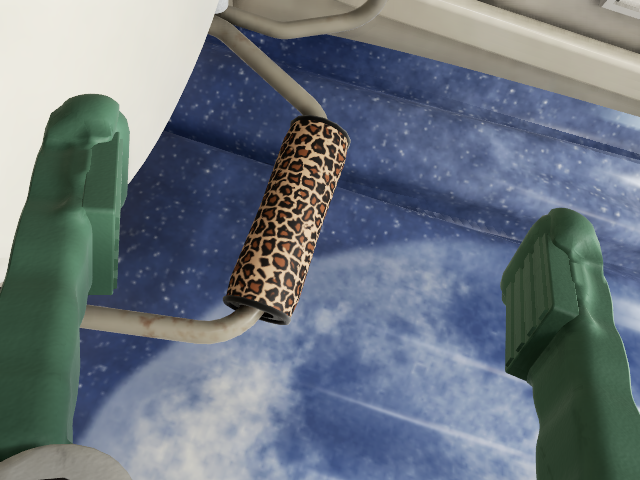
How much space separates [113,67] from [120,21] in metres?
0.03

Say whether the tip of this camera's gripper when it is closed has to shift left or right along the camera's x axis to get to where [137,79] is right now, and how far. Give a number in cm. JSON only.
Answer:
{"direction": "left", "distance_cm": 12.9}

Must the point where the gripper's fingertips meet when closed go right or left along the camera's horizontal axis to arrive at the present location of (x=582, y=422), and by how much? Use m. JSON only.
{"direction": "right", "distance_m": 0.040}

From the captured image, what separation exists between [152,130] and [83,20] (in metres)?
0.14

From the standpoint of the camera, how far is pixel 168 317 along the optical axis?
552 millimetres

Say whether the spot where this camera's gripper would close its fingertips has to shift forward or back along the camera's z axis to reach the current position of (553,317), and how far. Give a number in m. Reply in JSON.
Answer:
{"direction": "back", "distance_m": 0.030}

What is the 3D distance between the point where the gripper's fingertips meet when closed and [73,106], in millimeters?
63

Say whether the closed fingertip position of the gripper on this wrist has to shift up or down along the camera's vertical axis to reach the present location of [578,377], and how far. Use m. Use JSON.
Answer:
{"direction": "down", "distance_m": 0.035}

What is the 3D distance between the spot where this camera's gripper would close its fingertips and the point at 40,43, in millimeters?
194

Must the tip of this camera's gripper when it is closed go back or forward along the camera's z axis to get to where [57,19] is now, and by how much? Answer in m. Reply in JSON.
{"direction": "forward", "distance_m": 0.118}

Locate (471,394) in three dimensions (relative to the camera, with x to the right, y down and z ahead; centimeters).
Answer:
(20.7, 21.1, 71.5)

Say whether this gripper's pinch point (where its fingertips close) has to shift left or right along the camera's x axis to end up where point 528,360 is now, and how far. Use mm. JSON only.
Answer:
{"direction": "right", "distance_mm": 42}

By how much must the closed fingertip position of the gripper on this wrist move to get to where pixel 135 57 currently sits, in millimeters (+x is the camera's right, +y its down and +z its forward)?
(-125, -111, 211)

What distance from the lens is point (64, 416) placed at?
0.07m

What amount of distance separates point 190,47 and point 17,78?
0.22m

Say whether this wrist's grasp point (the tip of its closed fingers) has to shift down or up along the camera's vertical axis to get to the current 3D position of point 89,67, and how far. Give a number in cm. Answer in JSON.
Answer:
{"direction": "up", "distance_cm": 8.7}

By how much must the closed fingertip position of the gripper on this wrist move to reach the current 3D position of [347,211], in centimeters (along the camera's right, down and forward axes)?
(3.8, -3.3, 65.2)

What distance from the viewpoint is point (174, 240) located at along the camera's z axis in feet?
2.46

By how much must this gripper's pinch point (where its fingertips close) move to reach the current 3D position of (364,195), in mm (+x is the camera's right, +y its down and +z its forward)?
(65, -59, 672)

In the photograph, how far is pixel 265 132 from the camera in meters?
0.84
